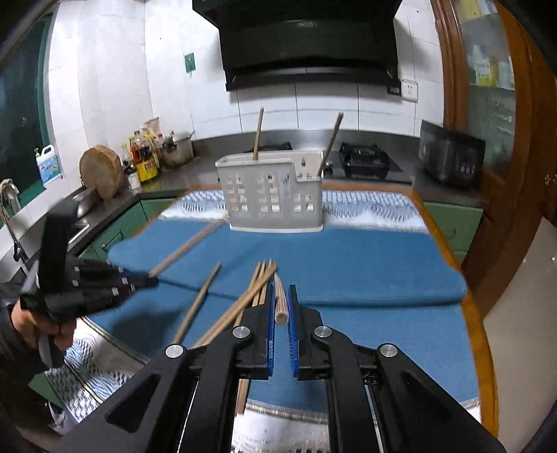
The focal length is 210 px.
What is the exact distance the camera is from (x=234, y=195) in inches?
15.66

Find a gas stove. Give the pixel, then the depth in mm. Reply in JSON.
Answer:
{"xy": [365, 157], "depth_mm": 799}

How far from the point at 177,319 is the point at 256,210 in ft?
0.787

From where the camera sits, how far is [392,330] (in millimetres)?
227

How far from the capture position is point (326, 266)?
0.329 meters

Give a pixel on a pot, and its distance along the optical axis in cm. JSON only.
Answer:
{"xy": [178, 148], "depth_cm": 103.9}

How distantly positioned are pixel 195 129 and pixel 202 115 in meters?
0.107

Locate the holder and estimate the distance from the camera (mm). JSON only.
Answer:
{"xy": [273, 193], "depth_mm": 377}

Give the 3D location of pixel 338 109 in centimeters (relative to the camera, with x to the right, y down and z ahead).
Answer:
(31.9, -66.6, 94.9)

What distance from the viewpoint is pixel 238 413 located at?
6.52 inches

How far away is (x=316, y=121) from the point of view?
101.4cm

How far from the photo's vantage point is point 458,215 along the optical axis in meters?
0.592

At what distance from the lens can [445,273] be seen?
257 mm

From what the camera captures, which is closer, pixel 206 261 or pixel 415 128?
pixel 206 261

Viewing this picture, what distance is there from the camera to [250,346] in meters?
0.073

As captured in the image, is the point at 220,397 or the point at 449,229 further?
the point at 449,229

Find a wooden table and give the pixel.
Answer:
[475,314]

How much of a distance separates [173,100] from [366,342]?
1519 millimetres

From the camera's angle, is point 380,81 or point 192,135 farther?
point 192,135

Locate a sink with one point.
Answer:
[82,204]

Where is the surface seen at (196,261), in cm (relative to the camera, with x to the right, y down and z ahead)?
(-14.8, 4.3, 36.9)

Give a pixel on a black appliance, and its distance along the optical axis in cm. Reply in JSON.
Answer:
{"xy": [450, 157], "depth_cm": 55.4}

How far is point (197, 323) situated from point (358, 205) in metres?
0.411
